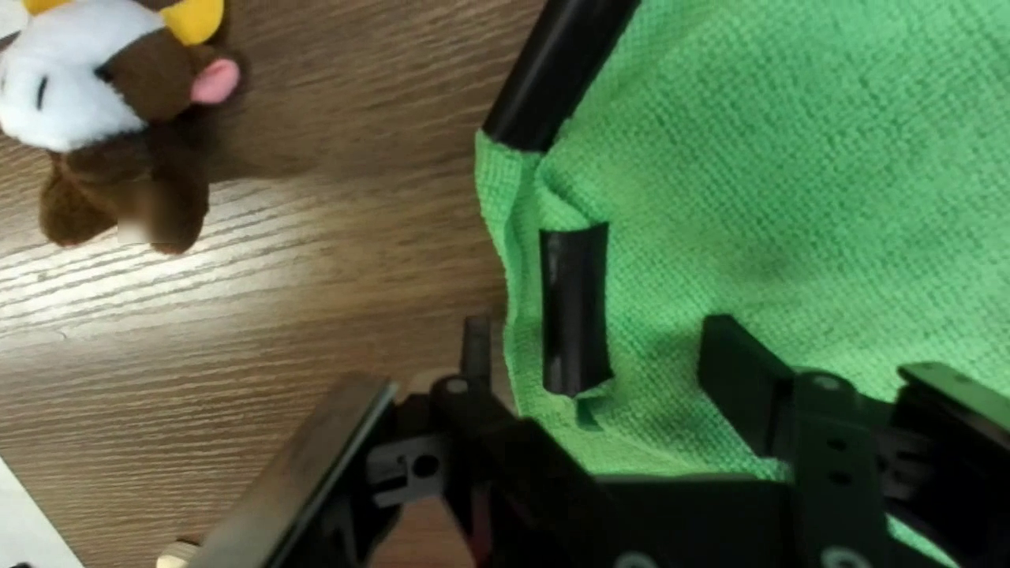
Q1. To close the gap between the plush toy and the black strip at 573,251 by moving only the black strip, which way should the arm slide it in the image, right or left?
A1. left

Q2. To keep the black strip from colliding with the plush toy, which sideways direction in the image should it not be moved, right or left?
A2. left

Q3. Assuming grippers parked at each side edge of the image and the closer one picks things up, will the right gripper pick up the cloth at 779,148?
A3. yes

